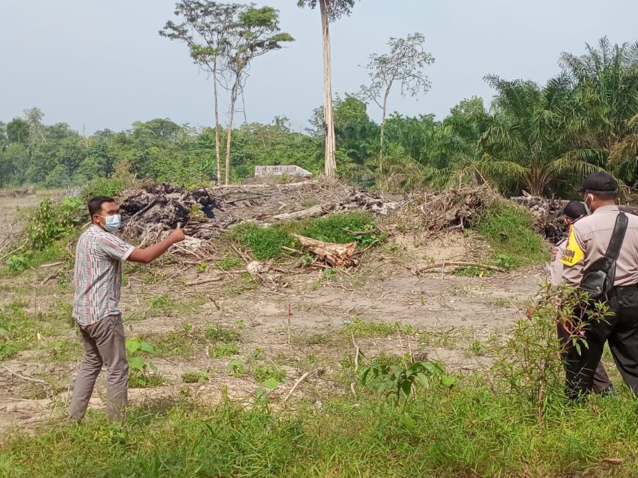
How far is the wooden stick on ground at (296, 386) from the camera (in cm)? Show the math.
Opposite edges: (308, 372), (282, 401)
True size ≈ 30.5 cm
Size in the image = √((308 − 282)² + (401 − 372)²) = 39 px
Focal length ≈ 680 px
Distance = focal length × true size / size in the image = 680 × 30.5 / 39 = 531.8 cm
